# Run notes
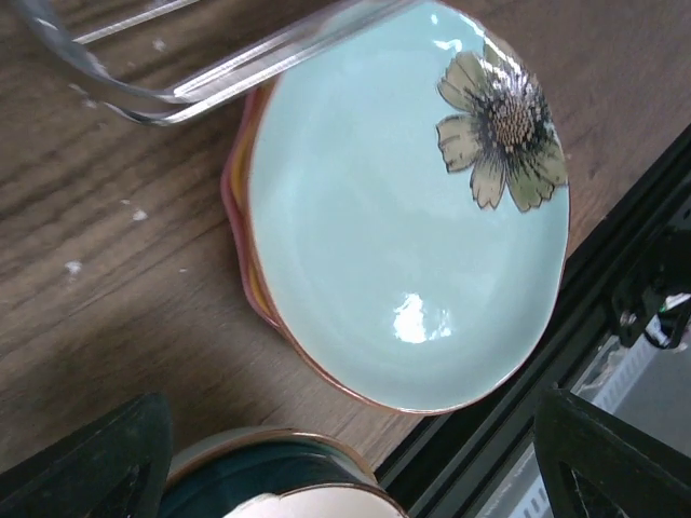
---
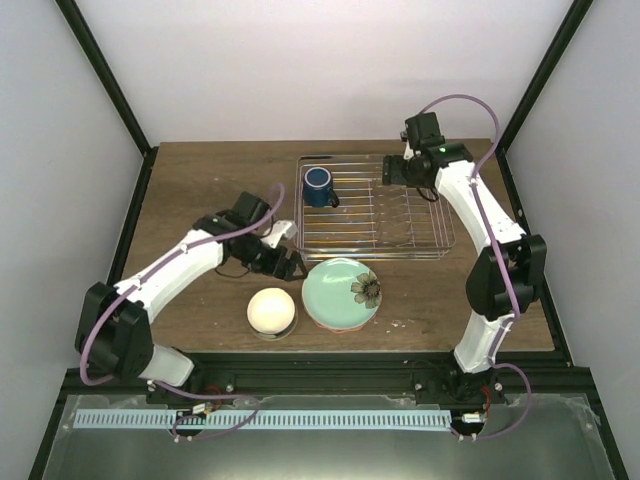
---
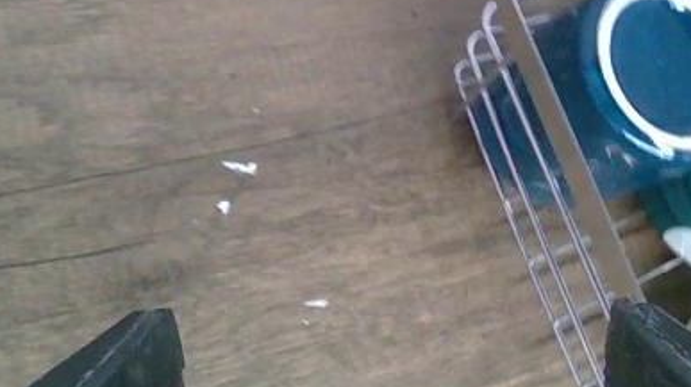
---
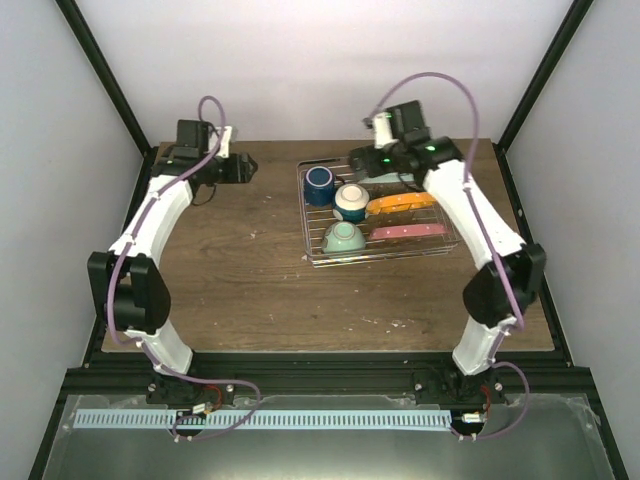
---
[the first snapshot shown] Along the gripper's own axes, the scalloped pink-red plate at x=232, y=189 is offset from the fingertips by 4.7cm left, 2.8cm up and 9.1cm forward.
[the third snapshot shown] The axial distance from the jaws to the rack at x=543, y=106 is 16.1cm.
